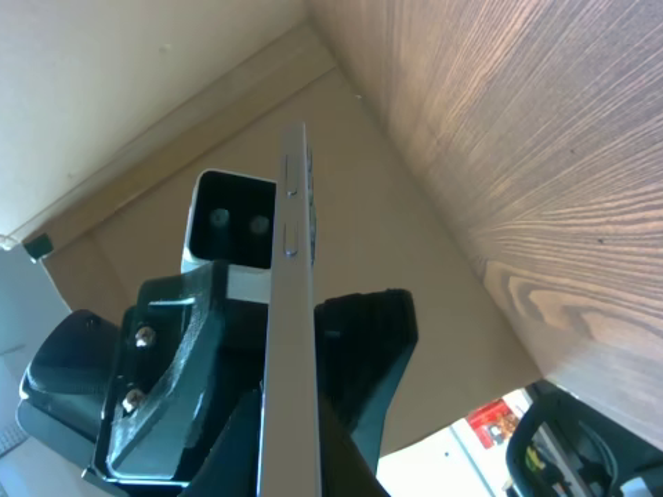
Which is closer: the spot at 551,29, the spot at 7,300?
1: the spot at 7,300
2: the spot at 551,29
2
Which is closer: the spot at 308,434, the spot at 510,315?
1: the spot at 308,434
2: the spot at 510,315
1
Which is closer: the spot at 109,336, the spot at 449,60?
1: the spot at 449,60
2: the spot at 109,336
2
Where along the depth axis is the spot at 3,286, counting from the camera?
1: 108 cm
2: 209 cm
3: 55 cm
2
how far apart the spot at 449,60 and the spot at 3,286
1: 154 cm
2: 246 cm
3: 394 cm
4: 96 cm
2
